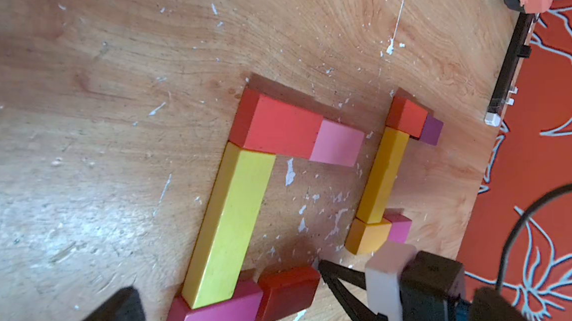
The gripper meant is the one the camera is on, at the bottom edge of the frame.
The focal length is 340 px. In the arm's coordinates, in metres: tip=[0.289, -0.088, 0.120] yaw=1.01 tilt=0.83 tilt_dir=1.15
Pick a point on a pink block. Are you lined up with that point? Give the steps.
Pink block: at (338, 146)
Spot straight below the gripper: (145, 171)
Error right in the image ~ 0.132 m
Error up in the image ~ -0.030 m (as if seen from straight overhead; perspective puts the point's pixel above the landing spot)
Image right, in the arm's axes = (cos(yaw), sin(yaw)) = (cos(1.01), sin(1.01)) = (0.532, 0.847)
Image up, in the arm's axes = (-sin(yaw), cos(yaw)) = (-0.847, 0.532)
Move = error right * image right + error up * image up = 0.132 * (0.532, 0.847) + (-0.030) * (-0.847, 0.532) = (0.096, 0.096) m
Goal = tip + move = (0.289, -0.088) + (0.096, 0.096) = (0.385, 0.008) m
Distance to move = sqrt(0.096**2 + 0.096**2) = 0.136 m
Lined up (within 0.02 m)? 0.136 >= 0.02, so no
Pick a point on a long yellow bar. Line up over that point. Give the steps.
Long yellow bar: at (230, 223)
Spot straight below the gripper: (145, 171)
Error right in the image ~ 0.036 m
Error up in the image ~ -0.042 m
Image right, in the arm's axes = (cos(yaw), sin(yaw)) = (cos(1.01), sin(1.01)) = (0.532, 0.847)
Image up, in the arm's axes = (-sin(yaw), cos(yaw)) = (-0.847, 0.532)
Move = error right * image right + error up * image up = 0.036 * (0.532, 0.847) + (-0.042) * (-0.847, 0.532) = (0.055, 0.008) m
Goal = tip + move = (0.289, -0.088) + (0.055, 0.008) = (0.344, -0.080) m
Distance to move = sqrt(0.055**2 + 0.008**2) = 0.056 m
Lined up to begin with (within 0.02 m)? 0.056 >= 0.02, so no
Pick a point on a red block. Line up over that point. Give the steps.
Red block: at (405, 115)
Spot straight below the gripper: (145, 171)
Error right in the image ~ 0.235 m
Error up in the image ~ -0.036 m (as if seen from straight overhead; perspective puts the point's pixel above the landing spot)
Image right, in the arm's axes = (cos(yaw), sin(yaw)) = (cos(1.01), sin(1.01)) = (0.532, 0.847)
Image up, in the arm's axes = (-sin(yaw), cos(yaw)) = (-0.847, 0.532)
Move = error right * image right + error up * image up = 0.235 * (0.532, 0.847) + (-0.036) * (-0.847, 0.532) = (0.156, 0.180) m
Goal = tip + move = (0.289, -0.088) + (0.156, 0.180) = (0.445, 0.092) m
Distance to move = sqrt(0.156**2 + 0.180**2) = 0.238 m
Lined up to begin with (within 0.02 m)? 0.238 >= 0.02, so no
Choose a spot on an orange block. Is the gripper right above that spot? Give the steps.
Orange block: at (367, 237)
Spot straight below the gripper: (145, 171)
Error right in the image ~ 0.186 m
Error up in the image ~ -0.143 m
Image right, in the arm's axes = (cos(yaw), sin(yaw)) = (cos(1.01), sin(1.01)) = (0.532, 0.847)
Image up, in the arm's axes = (-sin(yaw), cos(yaw)) = (-0.847, 0.532)
Move = error right * image right + error up * image up = 0.186 * (0.532, 0.847) + (-0.143) * (-0.847, 0.532) = (0.220, 0.081) m
Goal = tip + move = (0.289, -0.088) + (0.220, 0.081) = (0.509, -0.007) m
Distance to move = sqrt(0.220**2 + 0.081**2) = 0.234 m
Lined up (within 0.02 m)? 0.234 >= 0.02, so no
